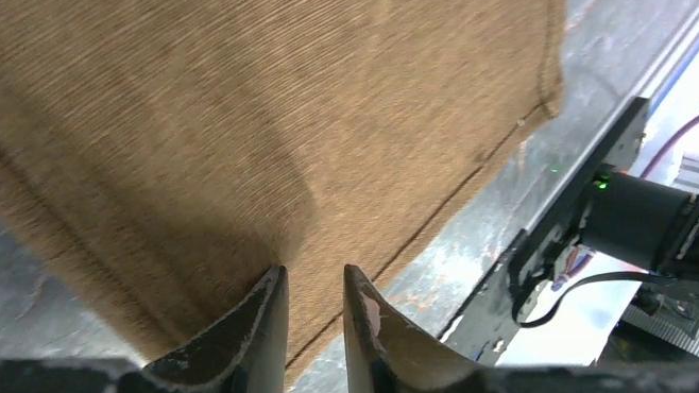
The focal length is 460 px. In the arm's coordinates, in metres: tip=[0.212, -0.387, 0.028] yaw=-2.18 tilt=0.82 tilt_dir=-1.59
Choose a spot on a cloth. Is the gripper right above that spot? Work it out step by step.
Cloth: at (210, 119)
Spot straight below the gripper: (289, 259)
Error right in the image ≈ -0.026 m
Error up in the image ≈ 0.054 m
Image right, in the arm's axes = (cos(yaw), sin(yaw)) = (cos(-2.18), sin(-2.18)) = (-0.572, -0.820)
Image up, in the arm's axes = (-sin(yaw), cos(yaw)) = (0.820, -0.572)
Move = error right * image right + error up * image up = -0.026 * (-0.572, -0.820) + 0.054 * (0.820, -0.572) = (0.059, -0.010) m
Goal = tip + move = (0.212, -0.387) + (0.059, -0.010) = (0.271, -0.397) m
Distance to move = sqrt(0.059^2 + (-0.010)^2) = 0.060 m
Lined up (within 0.02 m)? 0.060 >= 0.02, so no
